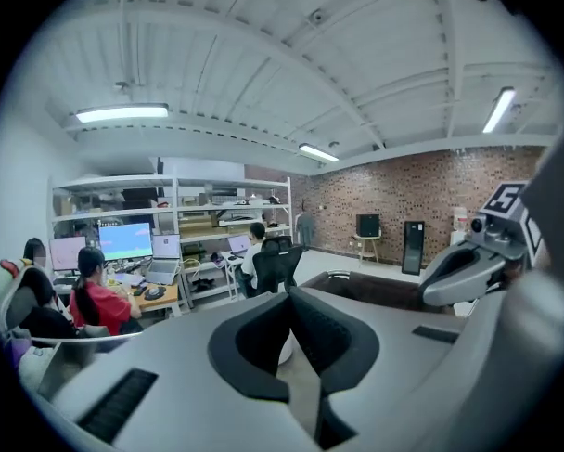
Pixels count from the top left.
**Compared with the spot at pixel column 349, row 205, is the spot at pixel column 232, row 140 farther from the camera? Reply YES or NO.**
NO.

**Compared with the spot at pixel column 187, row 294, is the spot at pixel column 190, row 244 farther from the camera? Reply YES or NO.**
YES.

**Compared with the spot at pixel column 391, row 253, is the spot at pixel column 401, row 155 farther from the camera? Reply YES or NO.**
NO.

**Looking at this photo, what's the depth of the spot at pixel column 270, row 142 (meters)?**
2.51

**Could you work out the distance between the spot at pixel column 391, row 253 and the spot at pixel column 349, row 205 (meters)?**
1.60

